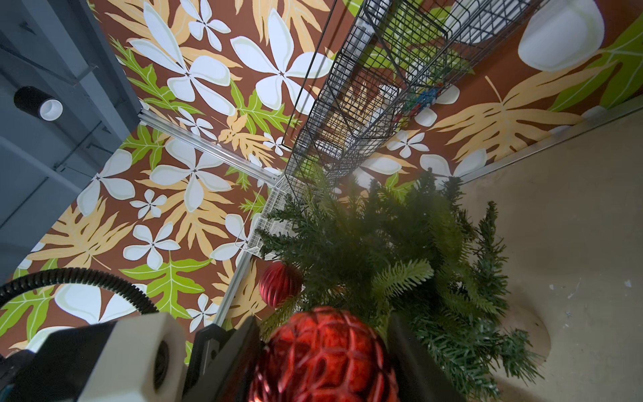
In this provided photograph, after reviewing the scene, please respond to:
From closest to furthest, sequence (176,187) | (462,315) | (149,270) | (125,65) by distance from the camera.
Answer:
1. (462,315)
2. (125,65)
3. (149,270)
4. (176,187)

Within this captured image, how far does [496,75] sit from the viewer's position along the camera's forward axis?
14.82 inches

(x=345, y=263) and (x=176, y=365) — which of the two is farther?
(x=345, y=263)

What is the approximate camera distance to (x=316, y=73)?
0.473 m

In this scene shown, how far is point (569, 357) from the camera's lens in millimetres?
282

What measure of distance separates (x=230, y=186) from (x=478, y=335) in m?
0.856

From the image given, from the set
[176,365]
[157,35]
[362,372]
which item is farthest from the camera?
[157,35]

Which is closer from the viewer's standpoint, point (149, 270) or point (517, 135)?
point (517, 135)

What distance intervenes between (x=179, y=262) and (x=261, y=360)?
808 mm

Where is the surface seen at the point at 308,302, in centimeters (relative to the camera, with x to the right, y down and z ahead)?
(-1.1, 9.3, 22.1)

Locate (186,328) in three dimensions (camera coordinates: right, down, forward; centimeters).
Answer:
(-41.3, 37.1, 69.7)

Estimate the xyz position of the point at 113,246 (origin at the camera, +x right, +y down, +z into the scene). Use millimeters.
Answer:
(-632, 133, 689)

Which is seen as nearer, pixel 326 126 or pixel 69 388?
pixel 69 388

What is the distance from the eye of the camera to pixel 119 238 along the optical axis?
0.700m

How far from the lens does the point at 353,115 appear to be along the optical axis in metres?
0.526

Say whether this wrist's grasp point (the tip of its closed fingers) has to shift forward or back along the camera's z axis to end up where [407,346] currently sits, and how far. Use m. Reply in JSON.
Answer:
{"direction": "back", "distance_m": 0.021}

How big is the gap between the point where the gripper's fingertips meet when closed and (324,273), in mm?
155

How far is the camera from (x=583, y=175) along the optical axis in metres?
0.343

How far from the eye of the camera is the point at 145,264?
0.705m

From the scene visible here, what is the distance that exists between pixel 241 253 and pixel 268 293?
586mm

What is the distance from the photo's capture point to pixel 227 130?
75.2 centimetres

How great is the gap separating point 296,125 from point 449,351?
0.564 m

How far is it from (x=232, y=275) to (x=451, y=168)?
0.752 m

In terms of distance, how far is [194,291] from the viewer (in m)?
0.732

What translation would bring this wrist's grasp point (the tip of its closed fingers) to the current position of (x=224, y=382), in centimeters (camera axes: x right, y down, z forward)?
(-2.8, -0.2, -3.1)

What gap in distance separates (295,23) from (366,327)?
0.468 metres

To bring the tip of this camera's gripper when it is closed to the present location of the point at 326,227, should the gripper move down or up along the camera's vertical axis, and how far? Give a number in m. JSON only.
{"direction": "up", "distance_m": 0.022}
